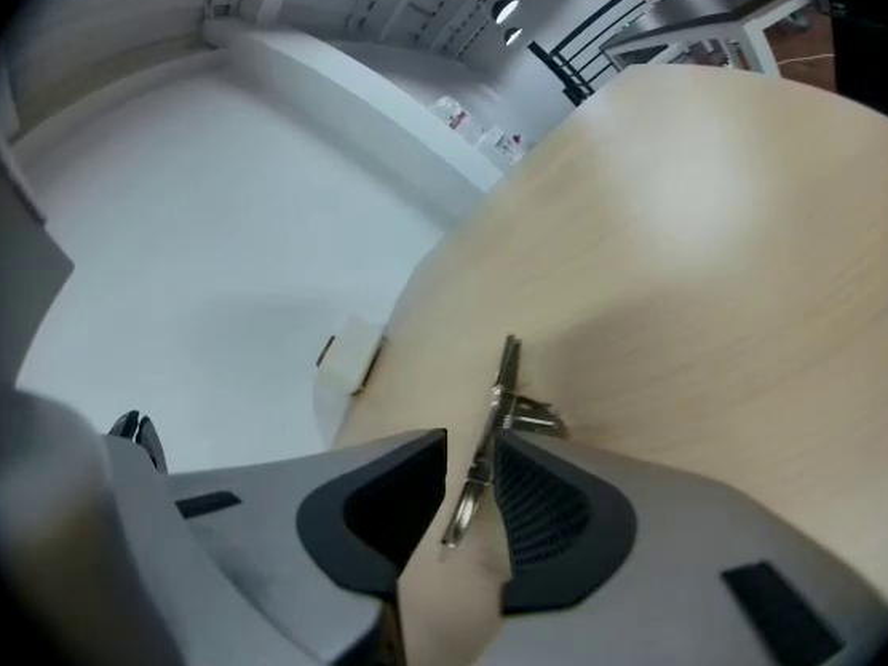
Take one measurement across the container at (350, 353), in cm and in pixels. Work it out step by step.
Actual span ≈ 19.6 cm
Edge pixels: (333, 391), (364, 320)
Span in pixels = √((364 − 333)² + (391 − 320)²) = 77 px
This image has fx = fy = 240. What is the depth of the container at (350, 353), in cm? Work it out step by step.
Depth = focal length × actual span / span in pixels = 240 × 19.6 / 77 = 61.1 cm
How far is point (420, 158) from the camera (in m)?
1.08
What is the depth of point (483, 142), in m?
1.52
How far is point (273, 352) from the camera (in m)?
0.55
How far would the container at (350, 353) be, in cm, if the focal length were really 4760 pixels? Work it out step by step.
Depth = focal length × actual span / span in pixels = 4760 × 19.6 / 77 = 1211.6 cm
